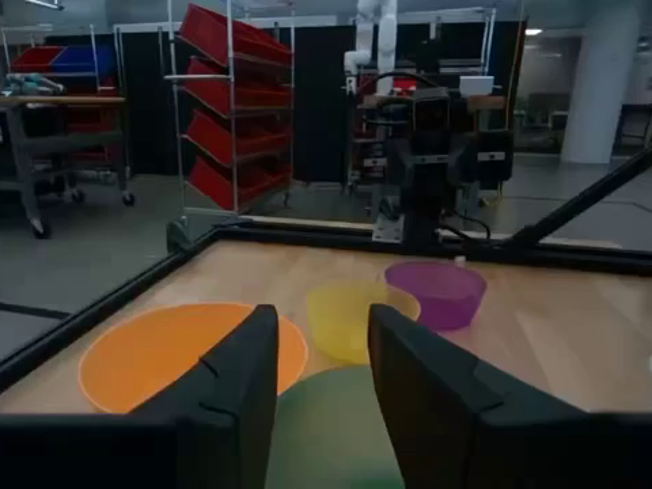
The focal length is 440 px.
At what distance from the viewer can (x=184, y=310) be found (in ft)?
1.316

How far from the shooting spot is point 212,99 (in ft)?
8.049

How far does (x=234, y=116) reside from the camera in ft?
8.153

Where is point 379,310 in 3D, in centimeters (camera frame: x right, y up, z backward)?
(1.2, -1.6, -10.6)

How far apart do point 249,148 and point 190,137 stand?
0.361m

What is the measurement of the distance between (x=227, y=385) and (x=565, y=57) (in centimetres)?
517.5

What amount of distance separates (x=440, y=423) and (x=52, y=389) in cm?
40.6

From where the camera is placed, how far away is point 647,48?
429.2cm

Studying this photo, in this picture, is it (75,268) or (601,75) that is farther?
(601,75)

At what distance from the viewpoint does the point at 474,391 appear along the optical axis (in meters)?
0.067

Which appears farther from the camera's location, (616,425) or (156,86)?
(156,86)

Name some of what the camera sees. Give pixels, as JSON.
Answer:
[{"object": "green bowl", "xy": [325, 435]}]

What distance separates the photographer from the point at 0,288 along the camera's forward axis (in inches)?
73.10

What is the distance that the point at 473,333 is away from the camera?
0.501 metres

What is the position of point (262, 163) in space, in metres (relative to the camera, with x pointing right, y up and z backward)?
(-0.442, 0.558, -3.024)

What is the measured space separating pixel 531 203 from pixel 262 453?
3.870 m

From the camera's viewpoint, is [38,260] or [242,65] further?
[242,65]

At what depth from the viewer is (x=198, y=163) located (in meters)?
2.628
